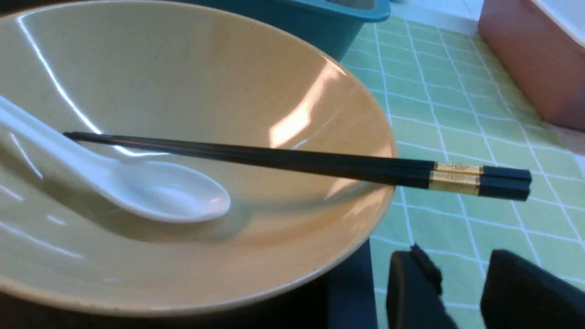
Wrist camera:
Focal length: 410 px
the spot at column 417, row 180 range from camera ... 15.7 cm.
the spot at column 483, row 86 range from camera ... 41.7 cm.
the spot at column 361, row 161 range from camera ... 16.5 cm.
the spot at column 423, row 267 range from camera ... 10.5 cm.
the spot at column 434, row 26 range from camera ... 50.1 cm.
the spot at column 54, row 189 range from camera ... 19.5 cm.
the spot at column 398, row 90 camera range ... 37.7 cm.
